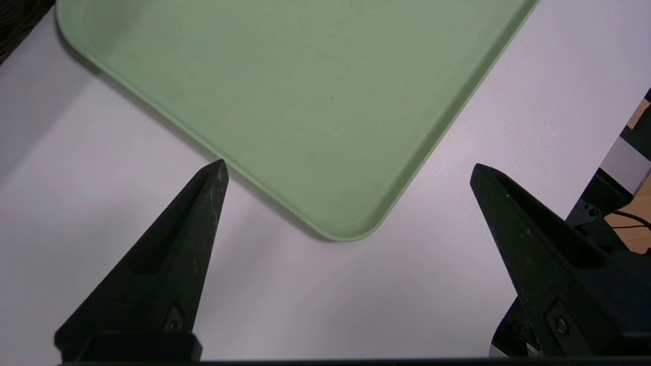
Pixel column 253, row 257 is 0 mm above the table.
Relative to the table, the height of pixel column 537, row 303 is 172 mm.
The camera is 248 mm above the table.
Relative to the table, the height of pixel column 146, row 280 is 171 mm.
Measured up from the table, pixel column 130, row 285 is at 172 mm.
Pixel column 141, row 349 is 185 mm above the table.
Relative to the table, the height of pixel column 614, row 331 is 195 mm.
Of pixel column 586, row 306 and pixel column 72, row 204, pixel column 72, row 204 is lower.
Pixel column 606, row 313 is 193 mm above the table.
